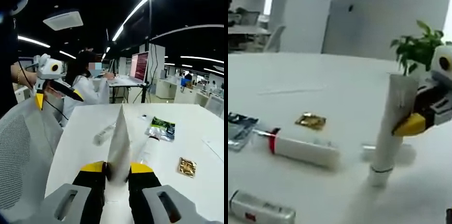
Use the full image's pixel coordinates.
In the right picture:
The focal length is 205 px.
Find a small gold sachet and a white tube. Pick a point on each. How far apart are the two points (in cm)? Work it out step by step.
Small gold sachet: pixel (312, 121), depth ≈ 50.0 cm
White tube: pixel (385, 129), depth ≈ 29.2 cm
Gap in the image plane ≈ 12.3 cm
Depth gap = 50.0 - 29.2 = 20.8 cm
Distance = √(gap in the image plane² + depth gap²) = √(12.3² + 20.8²) = 24.2 cm
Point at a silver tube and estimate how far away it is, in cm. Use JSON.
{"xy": [254, 209], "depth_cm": 22.3}
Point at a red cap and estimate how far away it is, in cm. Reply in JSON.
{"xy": [272, 141], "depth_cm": 35.5}
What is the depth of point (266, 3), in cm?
507.8
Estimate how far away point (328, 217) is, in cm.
26.6
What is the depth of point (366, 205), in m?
0.297
